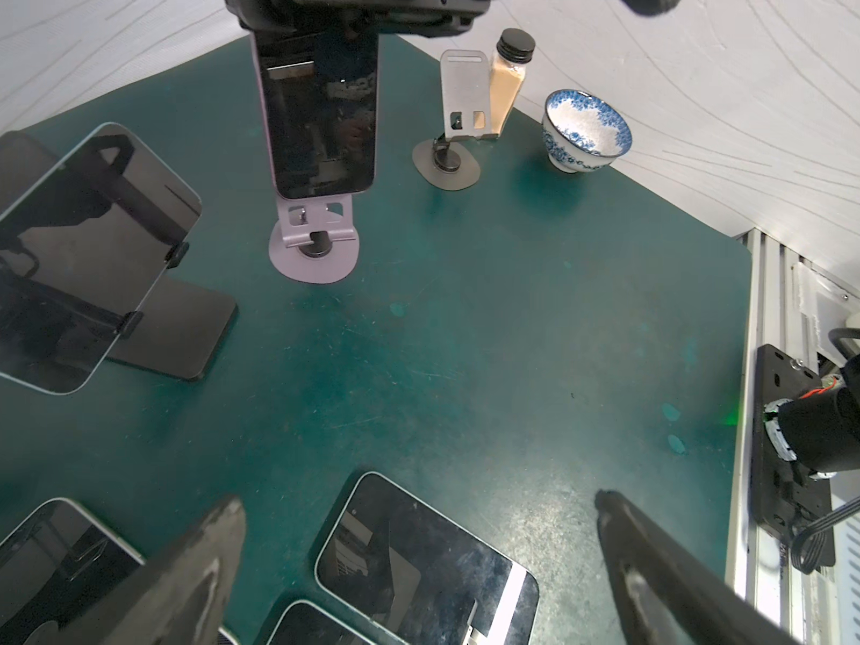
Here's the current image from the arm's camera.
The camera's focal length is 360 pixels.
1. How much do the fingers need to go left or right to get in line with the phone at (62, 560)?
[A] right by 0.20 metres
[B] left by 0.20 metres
B
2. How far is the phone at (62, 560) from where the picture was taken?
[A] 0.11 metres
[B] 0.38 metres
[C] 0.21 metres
C
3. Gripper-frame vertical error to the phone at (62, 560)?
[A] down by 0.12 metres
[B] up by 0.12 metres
A
